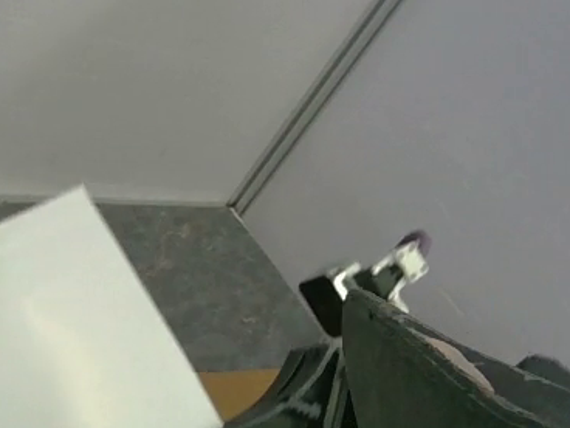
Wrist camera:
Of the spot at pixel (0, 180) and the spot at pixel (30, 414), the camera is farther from the spot at pixel (0, 180).
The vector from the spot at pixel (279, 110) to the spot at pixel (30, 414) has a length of 80.2cm.
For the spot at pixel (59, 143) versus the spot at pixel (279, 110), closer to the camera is the spot at pixel (59, 143).
